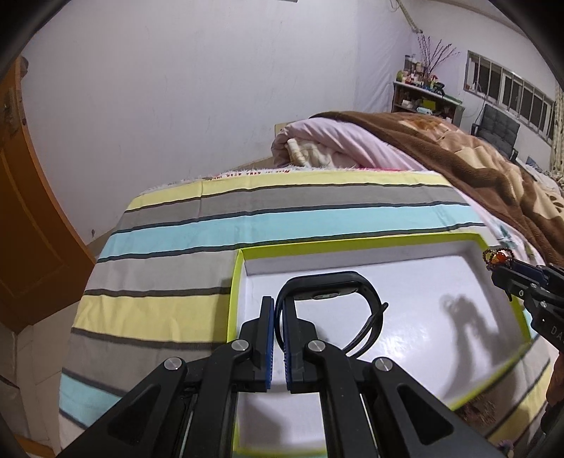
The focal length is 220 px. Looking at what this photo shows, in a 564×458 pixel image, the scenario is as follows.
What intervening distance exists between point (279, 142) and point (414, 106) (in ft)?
6.646

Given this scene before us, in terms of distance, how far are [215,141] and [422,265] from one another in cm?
114.1

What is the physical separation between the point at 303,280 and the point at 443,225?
248 millimetres

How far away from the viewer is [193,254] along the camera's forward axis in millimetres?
215

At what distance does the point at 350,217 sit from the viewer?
0.249m

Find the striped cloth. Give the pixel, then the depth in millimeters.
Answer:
(282, 208), 261 millimeters

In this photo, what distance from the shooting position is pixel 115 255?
214 millimetres

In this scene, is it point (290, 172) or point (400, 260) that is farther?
point (290, 172)

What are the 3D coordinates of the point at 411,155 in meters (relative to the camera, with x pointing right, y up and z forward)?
(0.352, 0.243, 0.463)

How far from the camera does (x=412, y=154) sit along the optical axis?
0.464 m

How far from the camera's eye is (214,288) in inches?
7.38

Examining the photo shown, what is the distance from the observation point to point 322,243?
0.585 feet

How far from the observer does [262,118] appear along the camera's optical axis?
1105 millimetres

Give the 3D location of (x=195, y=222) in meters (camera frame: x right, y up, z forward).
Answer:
(-0.103, 0.029, 0.250)

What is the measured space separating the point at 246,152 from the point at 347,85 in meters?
0.988

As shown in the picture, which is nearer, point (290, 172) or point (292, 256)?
point (292, 256)

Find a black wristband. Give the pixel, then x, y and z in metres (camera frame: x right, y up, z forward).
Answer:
(328, 289), at (0.029, -0.026, 0.125)

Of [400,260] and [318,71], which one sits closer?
[400,260]

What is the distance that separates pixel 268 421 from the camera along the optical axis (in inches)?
4.30
